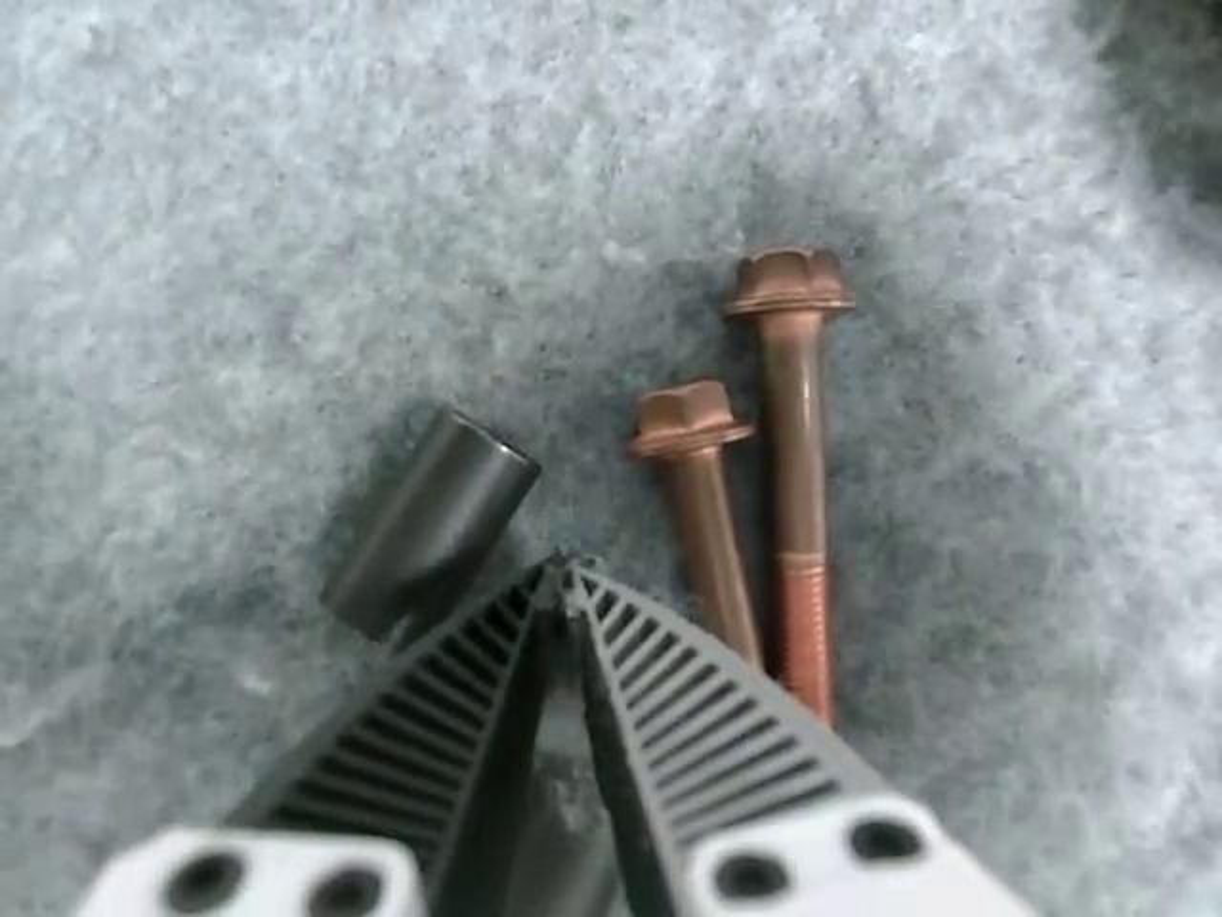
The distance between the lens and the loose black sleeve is 12 cm.
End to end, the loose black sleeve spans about 3 cm.
